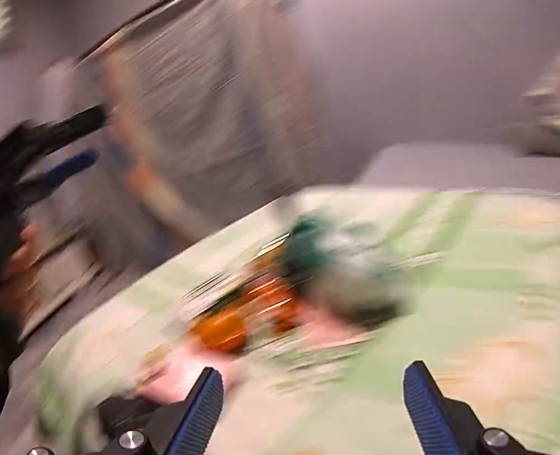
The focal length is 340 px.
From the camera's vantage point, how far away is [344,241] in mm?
411

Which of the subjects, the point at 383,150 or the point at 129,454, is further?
the point at 383,150

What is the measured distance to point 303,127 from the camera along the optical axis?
5.167 ft

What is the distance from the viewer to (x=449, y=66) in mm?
1612

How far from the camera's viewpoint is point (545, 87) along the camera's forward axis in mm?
1230

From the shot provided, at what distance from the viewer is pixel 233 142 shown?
170.2cm

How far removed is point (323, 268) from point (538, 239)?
30.8cm

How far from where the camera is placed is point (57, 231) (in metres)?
2.409

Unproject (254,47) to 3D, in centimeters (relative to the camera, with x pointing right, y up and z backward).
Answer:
(-13.9, 86.8, -147.7)

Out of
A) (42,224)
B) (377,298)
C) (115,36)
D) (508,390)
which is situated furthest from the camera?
(42,224)

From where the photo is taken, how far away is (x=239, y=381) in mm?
294

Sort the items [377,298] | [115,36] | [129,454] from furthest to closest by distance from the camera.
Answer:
[115,36]
[377,298]
[129,454]

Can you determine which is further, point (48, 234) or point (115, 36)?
point (48, 234)

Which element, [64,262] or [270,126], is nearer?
[270,126]

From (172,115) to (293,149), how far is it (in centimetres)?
71.8

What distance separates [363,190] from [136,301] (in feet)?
1.729

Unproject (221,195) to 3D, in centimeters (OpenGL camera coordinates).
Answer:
(-31.8, 17.8, -183.9)

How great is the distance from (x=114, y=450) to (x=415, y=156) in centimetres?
168.2

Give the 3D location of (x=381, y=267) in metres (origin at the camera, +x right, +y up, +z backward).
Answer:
(0.104, -0.040, -0.340)

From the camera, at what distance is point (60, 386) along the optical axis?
0.358 metres

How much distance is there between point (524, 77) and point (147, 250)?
2.577 metres

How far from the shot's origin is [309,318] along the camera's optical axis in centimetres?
34.1

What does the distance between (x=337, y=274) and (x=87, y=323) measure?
0.450 m
